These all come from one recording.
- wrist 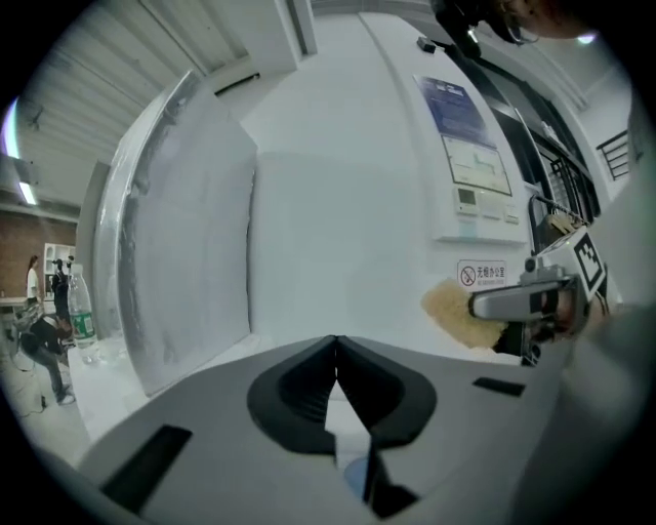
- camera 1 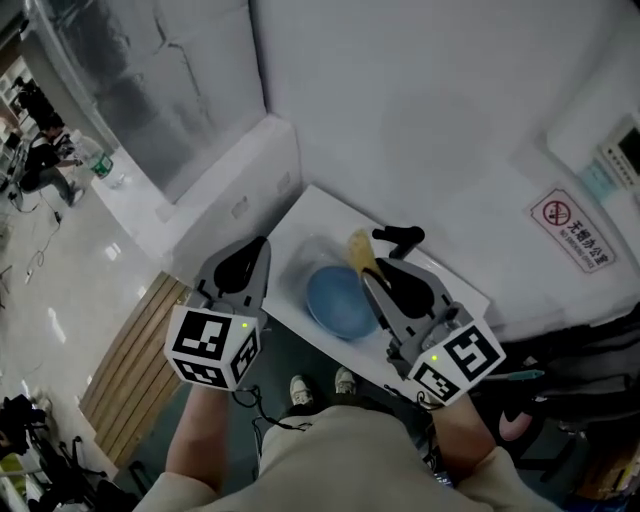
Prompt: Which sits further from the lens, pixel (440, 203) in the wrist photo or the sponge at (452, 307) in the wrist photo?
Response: pixel (440, 203) in the wrist photo

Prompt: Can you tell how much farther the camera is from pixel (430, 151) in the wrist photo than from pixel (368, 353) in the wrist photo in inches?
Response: 12.7

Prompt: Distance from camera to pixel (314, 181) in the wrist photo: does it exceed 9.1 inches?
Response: yes

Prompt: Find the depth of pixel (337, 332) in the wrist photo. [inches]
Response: 17.4

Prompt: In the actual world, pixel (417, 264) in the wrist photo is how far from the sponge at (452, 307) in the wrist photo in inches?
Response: 12.9

